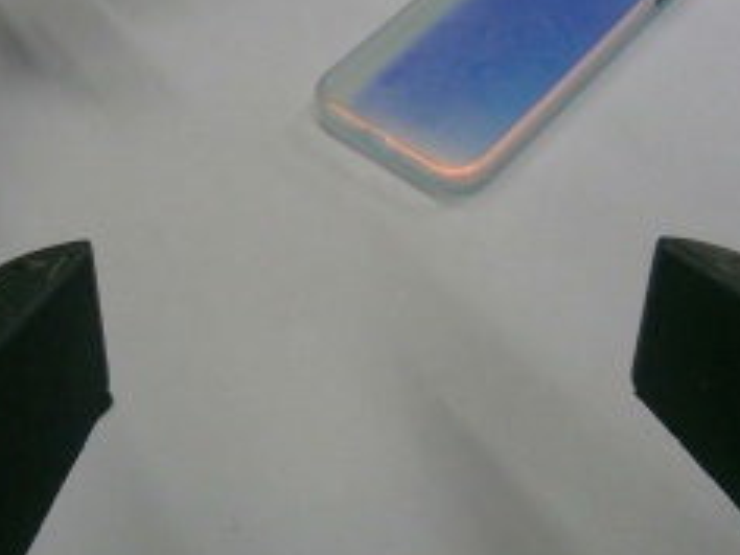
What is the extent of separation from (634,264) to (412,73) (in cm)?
10.6

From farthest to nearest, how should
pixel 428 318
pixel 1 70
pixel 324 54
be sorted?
pixel 1 70
pixel 324 54
pixel 428 318

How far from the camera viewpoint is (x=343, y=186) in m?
0.226

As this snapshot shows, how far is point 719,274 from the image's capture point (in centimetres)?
8.9

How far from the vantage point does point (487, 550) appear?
157 millimetres

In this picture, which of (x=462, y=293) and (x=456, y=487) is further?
(x=462, y=293)

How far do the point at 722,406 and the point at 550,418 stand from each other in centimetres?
8.4

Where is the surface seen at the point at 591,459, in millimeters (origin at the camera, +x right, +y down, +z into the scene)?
(52, 43, 164)

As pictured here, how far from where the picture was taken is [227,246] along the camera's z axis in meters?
0.224

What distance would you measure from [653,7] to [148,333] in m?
0.197

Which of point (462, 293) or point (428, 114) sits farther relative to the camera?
point (428, 114)

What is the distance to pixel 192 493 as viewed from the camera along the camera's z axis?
0.590 ft

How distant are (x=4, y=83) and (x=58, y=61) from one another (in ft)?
0.091

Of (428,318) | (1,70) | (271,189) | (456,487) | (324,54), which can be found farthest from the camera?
(1,70)

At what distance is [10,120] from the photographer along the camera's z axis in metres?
0.289

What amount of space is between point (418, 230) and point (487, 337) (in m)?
0.042

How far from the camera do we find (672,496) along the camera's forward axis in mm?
156

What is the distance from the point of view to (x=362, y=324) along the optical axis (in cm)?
19.7

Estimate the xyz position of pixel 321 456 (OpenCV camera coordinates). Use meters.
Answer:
(-0.013, 0.047, 0.178)

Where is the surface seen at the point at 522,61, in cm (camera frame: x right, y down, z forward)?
(5.1, -7.4, 23.8)

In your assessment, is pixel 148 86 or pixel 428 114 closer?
pixel 428 114

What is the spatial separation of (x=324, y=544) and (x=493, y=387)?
0.058 meters

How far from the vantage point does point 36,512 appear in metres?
0.075
